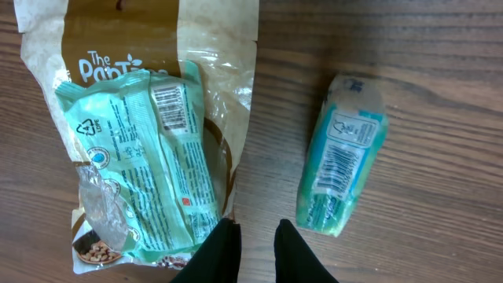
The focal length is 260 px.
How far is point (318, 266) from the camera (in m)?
0.06
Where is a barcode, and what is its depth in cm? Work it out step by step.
Pixel: (168, 94)
Edge pixels: (166, 87), (175, 129)
Size in the image = √((175 - 166)² + (129 - 87)²) = 43 px
Real size ≈ 2.3 cm
Distance = focal length · real size / size in the image = 260 · 2.3 / 43 = 13.9 cm
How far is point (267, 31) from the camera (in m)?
0.14
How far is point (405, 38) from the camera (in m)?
0.13
